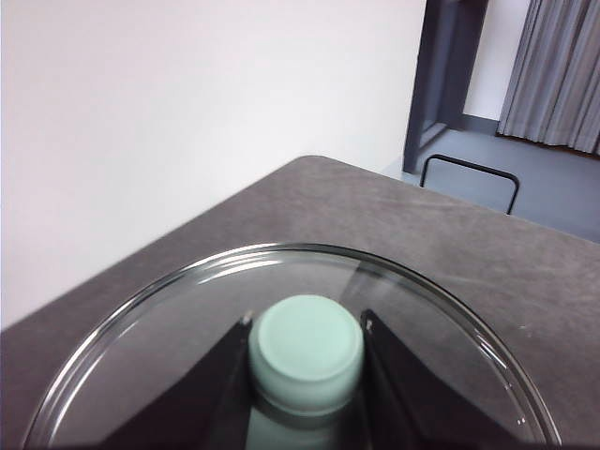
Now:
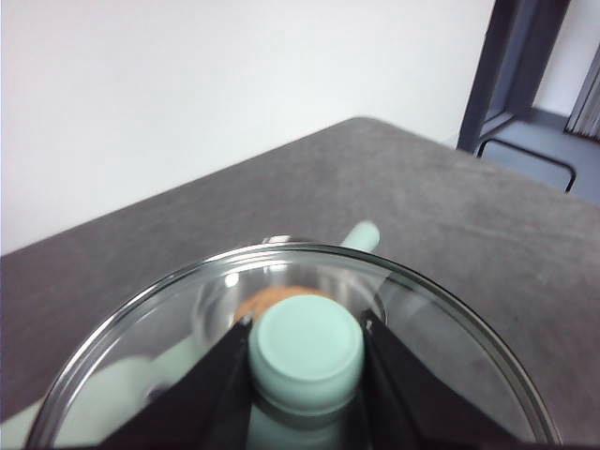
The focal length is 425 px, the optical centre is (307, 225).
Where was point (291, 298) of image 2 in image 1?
moved
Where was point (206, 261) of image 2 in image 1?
moved
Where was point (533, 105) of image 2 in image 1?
[464, 112]
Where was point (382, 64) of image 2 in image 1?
[322, 99]
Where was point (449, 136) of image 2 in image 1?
[393, 160]
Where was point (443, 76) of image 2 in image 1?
[383, 102]
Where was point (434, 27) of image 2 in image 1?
[370, 56]
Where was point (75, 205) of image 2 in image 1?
out of view
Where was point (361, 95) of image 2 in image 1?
[305, 133]
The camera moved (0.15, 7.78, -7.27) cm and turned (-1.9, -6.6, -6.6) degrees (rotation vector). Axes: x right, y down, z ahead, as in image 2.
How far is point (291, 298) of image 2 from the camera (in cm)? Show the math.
In image 1: it moved, so can't triangulate
Estimated depth ≈ 11.6 cm
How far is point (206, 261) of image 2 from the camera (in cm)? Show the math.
In image 1: it moved, so can't triangulate
Estimated depth ≈ 17.6 cm
